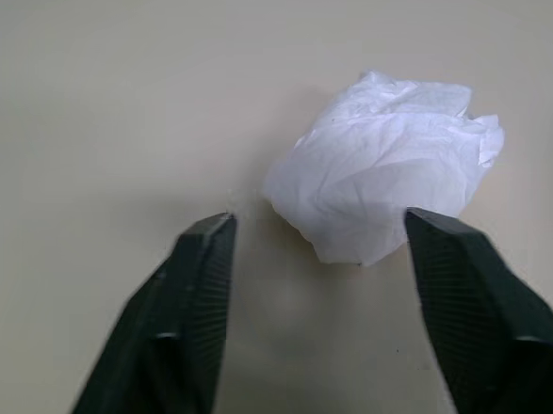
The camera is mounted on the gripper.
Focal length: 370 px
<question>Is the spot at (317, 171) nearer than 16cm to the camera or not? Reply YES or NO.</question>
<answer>YES.</answer>
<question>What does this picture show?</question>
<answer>Two dark gripper fingers reaching toward a crumpled white tissue-like wad on a plain, light surface.</answer>
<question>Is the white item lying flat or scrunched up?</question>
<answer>It's scrunched up into a loose wad.</answer>
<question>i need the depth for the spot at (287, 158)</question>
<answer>The spot at (287, 158) is at a depth of 12cm.</answer>
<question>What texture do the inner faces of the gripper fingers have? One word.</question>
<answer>Ribbed</answer>
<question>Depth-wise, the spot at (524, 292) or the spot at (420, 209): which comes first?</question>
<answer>In the depth comparison of the spot at (524, 292) and the spot at (420, 209), the closer one is the spot at (524, 292).</answer>
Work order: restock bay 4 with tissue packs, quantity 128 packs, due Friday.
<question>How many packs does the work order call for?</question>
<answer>It calls for 128 packs.</answer>
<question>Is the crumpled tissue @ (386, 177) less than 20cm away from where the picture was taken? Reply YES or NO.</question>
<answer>YES.</answer>
